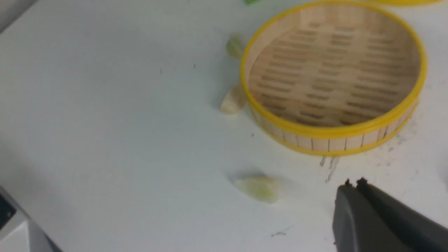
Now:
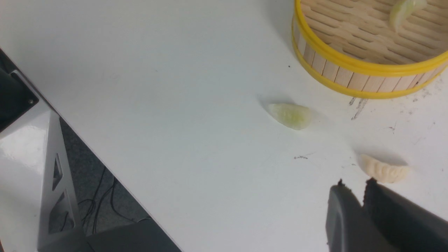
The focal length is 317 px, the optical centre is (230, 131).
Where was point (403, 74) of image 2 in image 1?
[361, 132]
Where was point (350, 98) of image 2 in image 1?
[320, 158]
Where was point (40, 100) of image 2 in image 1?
[19, 213]
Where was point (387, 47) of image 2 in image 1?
[346, 101]
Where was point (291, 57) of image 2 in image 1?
[254, 125]
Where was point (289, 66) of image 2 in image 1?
[253, 135]
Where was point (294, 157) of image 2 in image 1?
[270, 236]
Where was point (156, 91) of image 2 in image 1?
[127, 184]
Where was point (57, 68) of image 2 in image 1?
[34, 177]
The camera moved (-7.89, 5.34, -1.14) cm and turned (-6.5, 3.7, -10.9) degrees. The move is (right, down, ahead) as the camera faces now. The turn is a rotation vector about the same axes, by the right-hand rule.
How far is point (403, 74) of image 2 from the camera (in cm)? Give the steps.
Match in image 1: (361, 132)
Lens distortion: small
With the camera's turn undone = (361, 132) rotated by (6.5, -3.7, 10.9) degrees = (339, 119)
Disparity in x = 339 − 403 = -64 px
Pixels from centre = 339 − 230 = 109 px
Depth = (focal length × move right − pixels from centre × move ahead) ÷ disparity = (317 × (-7.89) − 109 × (-1.14)) ÷ (-64) = (-2501.13 − (-124.26)) ÷ (-64) = -2376.87 ÷ (-64) = 37.1 cm
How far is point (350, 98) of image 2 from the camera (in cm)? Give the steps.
Match in image 1: (320, 158)
Lens distortion: small
With the camera's turn undone = (320, 158) rotated by (6.5, -3.7, 10.9) degrees = (295, 136)
Disparity in x = 295 − 350 = -55 px
Pixels from centre = 295 − 230 = 65 px
Depth = (focal length × move right − pixels from centre × move ahead) ÷ disparity = (317 × (-7.89) − 65 × (-1.14)) ÷ (-55) = (-2501.13 − (-74.1)) ÷ (-55) = -2427.03 ÷ (-55) = 44.1 cm
